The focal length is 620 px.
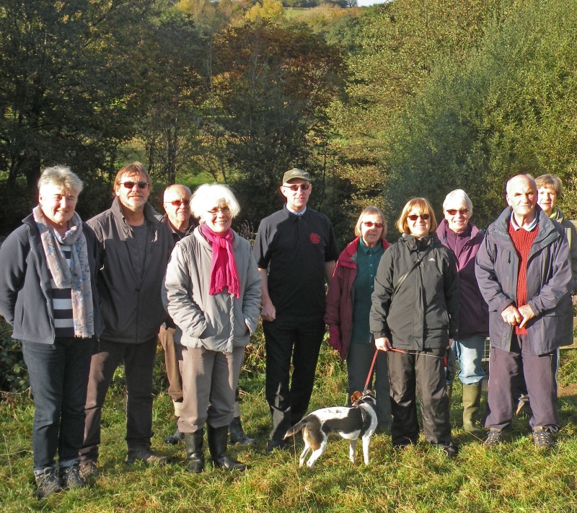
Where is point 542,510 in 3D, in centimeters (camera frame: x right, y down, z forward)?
(149, 149, 363)

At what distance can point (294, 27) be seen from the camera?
38.4m

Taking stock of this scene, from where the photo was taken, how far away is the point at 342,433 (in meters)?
4.29

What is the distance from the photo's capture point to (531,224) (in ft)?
15.4

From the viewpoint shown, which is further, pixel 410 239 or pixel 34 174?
pixel 34 174

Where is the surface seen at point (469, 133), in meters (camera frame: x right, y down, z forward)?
(5.89, -4.00, 20.19)

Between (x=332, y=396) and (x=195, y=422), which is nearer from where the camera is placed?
(x=195, y=422)

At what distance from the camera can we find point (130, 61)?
24281 mm

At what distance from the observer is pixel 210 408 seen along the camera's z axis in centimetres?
439

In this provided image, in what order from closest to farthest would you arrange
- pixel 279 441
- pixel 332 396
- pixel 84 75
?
pixel 279 441
pixel 332 396
pixel 84 75

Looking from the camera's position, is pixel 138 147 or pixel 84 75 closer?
pixel 84 75

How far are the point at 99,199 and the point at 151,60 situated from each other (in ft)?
26.7

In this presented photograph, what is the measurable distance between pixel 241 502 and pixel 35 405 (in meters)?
1.47

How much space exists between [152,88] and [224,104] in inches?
147

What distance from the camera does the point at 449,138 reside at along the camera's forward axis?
20.1 m

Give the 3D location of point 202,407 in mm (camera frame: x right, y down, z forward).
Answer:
(-596, 1042, 4281)

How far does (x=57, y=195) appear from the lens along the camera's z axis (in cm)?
396

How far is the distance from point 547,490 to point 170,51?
92.6 ft

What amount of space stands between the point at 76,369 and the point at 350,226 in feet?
68.4

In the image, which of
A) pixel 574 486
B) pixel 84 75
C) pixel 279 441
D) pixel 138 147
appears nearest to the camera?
pixel 574 486

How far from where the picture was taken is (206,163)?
2653cm

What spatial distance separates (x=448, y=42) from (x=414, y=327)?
24066 mm

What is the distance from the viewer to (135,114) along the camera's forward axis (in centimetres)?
2373
